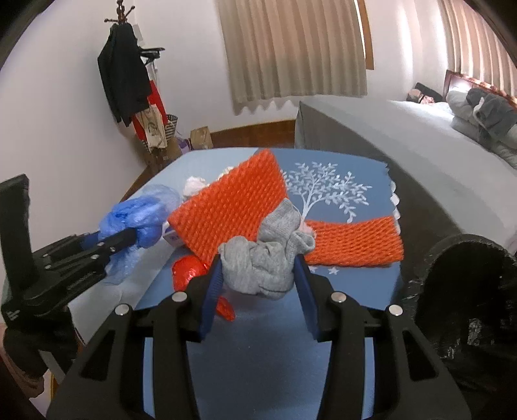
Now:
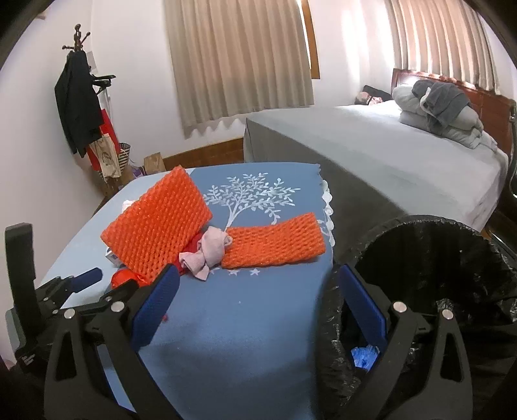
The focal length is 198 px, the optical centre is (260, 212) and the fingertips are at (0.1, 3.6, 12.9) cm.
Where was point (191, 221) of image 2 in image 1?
[270, 209]
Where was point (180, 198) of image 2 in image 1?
[264, 184]
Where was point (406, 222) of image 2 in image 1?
[465, 240]
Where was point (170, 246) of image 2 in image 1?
[244, 234]
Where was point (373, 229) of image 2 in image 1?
[440, 242]
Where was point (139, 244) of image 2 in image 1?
[212, 229]
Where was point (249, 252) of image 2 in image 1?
[330, 250]
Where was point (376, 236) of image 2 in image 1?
[443, 250]
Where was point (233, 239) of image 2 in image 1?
[316, 234]
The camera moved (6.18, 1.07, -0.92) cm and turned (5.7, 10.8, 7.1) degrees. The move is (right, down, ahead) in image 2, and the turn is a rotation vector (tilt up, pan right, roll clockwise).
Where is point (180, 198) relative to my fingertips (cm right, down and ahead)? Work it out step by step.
Same point in image 1: (264, 184)
Lens distortion: too large to triangulate
Depth by eye ≈ 24.8 cm
Right of the camera ≈ -10.6 cm
Down from the camera ≈ -1.8 cm
Offset = (right, down, depth) − fingertips = (-10.6, -1.8, 24.8) − (0.1, 3.6, 12.9) = (-10.7, -5.4, 11.9) cm
Between the fingers? no
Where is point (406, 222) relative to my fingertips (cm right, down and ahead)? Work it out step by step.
Same point in image 1: (465, 240)
Lens distortion: too large to triangulate
Depth by eye ≈ 22.9 cm
Right of the camera ≈ 21.0 cm
Down from the camera ≈ 1.4 cm
Offset = (right, down, depth) − fingertips = (21.0, 1.4, 22.9) − (0.1, 3.6, 12.9) = (20.9, -2.2, 10.0) cm
Between the fingers? no
